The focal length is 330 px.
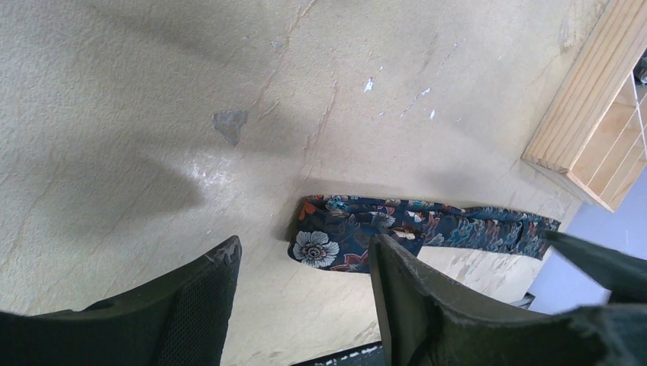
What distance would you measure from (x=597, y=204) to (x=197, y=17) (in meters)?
0.662

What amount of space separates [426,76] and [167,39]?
0.158 meters

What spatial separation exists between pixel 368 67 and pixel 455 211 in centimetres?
17.9

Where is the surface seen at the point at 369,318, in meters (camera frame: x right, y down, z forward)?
(0.040, 0.129, 0.320)

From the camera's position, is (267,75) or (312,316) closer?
(267,75)

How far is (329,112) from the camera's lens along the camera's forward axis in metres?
0.182

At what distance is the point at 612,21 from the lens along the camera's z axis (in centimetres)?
32.9

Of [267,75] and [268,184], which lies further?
[268,184]

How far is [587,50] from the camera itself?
0.339m

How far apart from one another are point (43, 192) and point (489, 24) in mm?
275

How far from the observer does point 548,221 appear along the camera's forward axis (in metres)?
0.534

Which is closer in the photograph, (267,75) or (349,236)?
(267,75)

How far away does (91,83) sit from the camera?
11.4 cm

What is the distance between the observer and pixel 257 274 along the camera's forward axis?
203 mm

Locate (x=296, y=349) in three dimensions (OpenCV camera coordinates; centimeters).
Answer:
(-2.6, 13.3, 26.6)

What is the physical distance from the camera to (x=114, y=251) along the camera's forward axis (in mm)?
144

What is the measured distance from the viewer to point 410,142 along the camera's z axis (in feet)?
0.777
